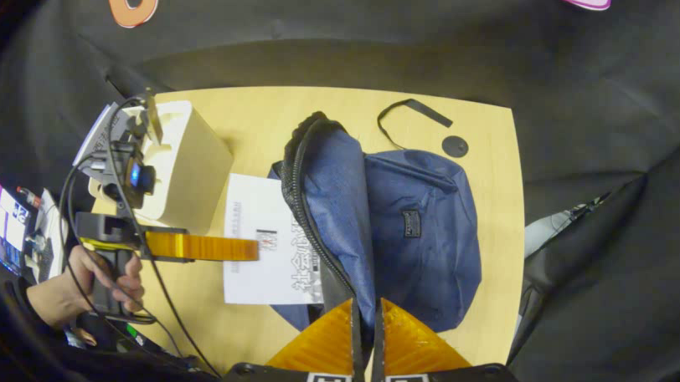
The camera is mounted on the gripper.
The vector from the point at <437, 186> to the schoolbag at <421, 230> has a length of 89mm.
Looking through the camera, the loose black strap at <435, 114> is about 553mm away.
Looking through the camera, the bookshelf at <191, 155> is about 442mm away.
